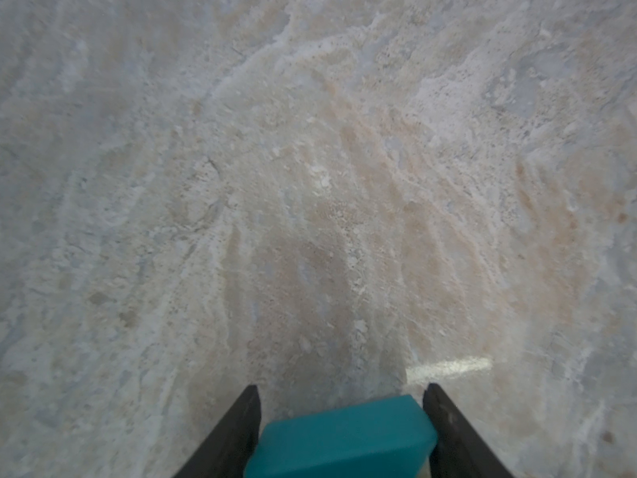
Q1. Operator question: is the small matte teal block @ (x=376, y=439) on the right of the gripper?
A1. yes

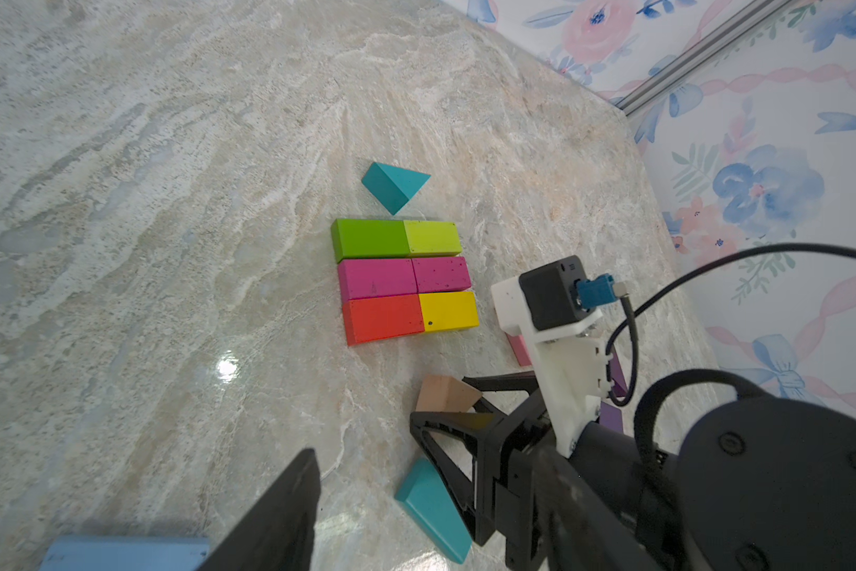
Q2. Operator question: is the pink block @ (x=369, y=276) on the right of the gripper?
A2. no

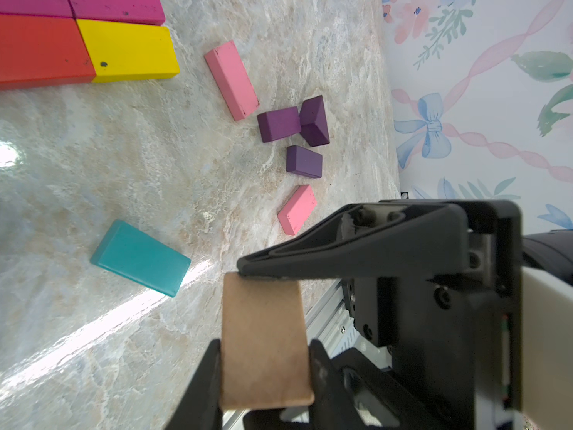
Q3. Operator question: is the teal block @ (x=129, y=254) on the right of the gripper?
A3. no

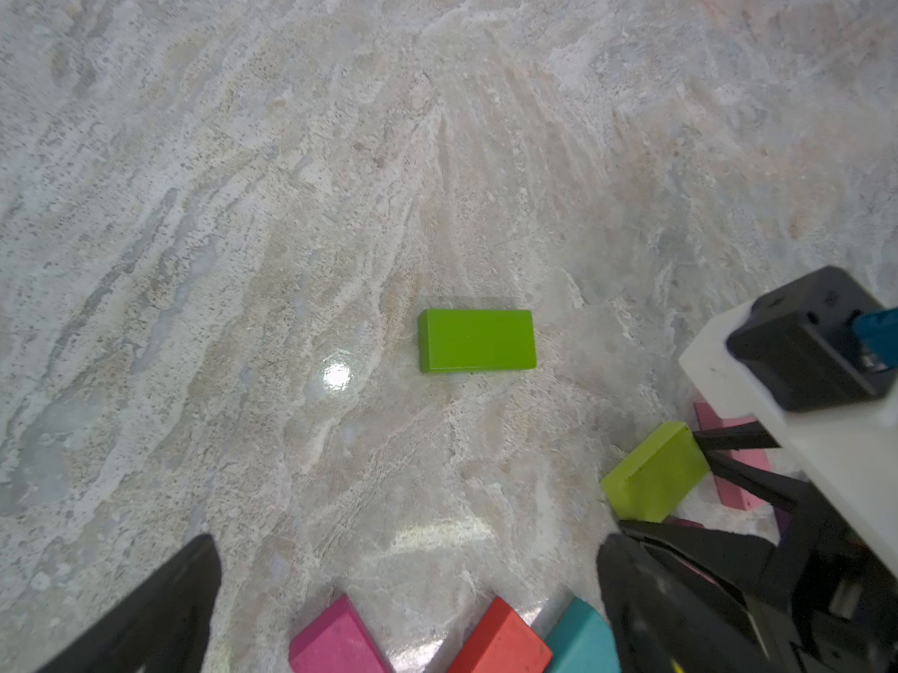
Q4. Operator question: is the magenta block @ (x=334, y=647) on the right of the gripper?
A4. no

